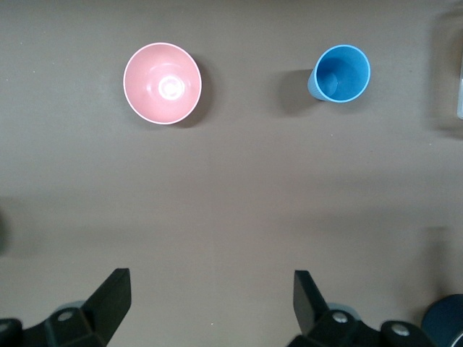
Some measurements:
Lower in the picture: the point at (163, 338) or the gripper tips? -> The point at (163, 338).
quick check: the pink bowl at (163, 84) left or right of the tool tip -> Left.
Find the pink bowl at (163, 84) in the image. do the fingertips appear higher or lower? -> Lower.
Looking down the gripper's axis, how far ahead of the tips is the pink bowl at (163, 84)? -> 38.4 centimetres.
